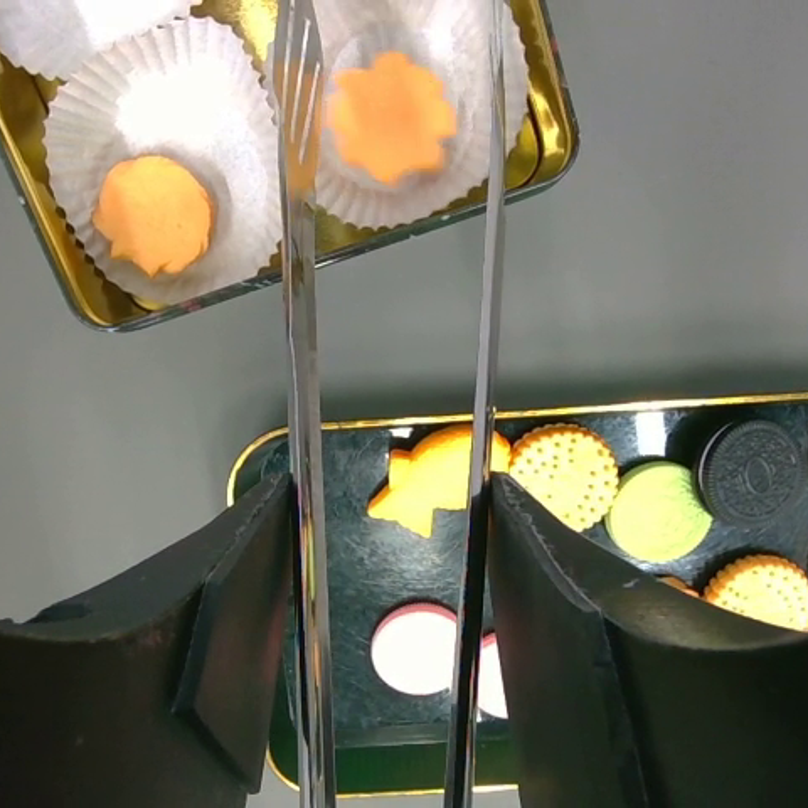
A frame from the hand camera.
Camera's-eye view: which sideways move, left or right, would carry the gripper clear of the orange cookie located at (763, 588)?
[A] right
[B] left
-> [B]
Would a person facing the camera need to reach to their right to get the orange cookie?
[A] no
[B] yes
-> [A]
